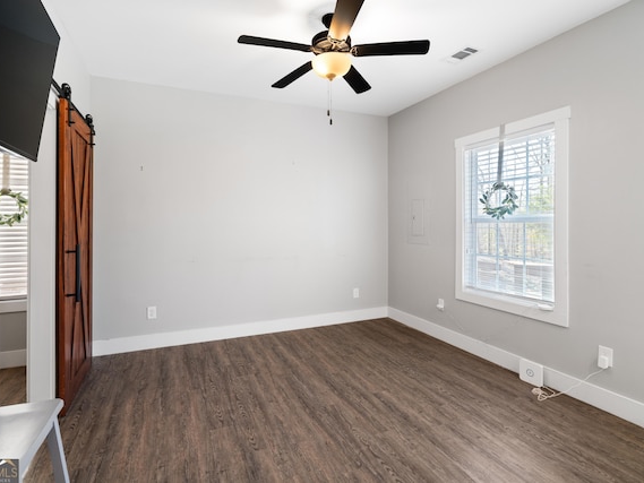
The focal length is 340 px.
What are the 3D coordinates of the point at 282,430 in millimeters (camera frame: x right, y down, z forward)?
(-260, 1221, 2190)

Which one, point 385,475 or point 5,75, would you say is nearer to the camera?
point 5,75

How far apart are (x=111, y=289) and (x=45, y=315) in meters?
1.27

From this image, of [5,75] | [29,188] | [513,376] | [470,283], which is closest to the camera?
[5,75]

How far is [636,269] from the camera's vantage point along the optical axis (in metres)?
2.36

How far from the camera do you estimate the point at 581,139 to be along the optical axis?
2.65 m

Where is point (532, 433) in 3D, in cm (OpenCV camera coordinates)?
(132, 121, 220)

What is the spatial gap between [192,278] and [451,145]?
3.21 metres

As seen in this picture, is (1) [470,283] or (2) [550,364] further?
(1) [470,283]

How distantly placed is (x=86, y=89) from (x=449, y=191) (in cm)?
382

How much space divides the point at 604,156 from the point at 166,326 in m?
4.16

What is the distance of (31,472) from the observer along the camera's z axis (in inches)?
69.1

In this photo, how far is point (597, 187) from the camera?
2.57 meters

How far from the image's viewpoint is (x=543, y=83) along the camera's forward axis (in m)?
2.88

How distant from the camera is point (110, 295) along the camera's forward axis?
3.38 meters

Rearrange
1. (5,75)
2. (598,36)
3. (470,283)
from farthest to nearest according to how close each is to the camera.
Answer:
(470,283) → (598,36) → (5,75)

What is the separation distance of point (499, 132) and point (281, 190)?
2.38 meters

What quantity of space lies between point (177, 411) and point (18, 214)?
242cm

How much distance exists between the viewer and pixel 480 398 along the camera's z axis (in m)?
2.64

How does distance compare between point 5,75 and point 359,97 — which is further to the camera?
point 359,97

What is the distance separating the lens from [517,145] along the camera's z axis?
3.15m

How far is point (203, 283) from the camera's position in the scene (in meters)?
3.79

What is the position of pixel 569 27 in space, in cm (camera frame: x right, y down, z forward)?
(188, -163, 267)
